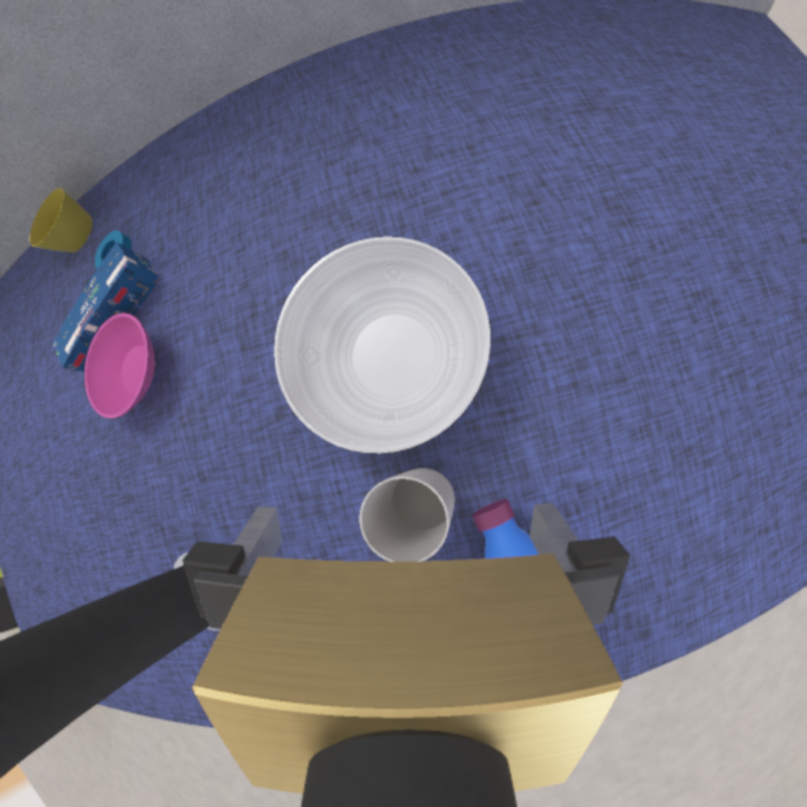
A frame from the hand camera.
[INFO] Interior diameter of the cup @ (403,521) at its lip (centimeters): 5.6
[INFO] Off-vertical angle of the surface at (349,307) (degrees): 48
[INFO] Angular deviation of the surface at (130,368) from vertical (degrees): 89
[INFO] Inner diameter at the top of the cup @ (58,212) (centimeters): 9.3
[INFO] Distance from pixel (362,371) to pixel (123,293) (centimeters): 30.7
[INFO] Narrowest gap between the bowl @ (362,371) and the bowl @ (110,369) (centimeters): 16.8
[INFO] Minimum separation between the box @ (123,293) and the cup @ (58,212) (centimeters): 15.2
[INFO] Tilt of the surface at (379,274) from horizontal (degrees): 52
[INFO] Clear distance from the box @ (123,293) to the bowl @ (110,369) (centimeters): 1.0
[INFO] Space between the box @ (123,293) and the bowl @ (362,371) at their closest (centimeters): 22.9
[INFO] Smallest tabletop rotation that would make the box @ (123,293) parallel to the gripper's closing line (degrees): 44
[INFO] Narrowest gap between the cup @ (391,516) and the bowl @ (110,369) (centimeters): 27.0
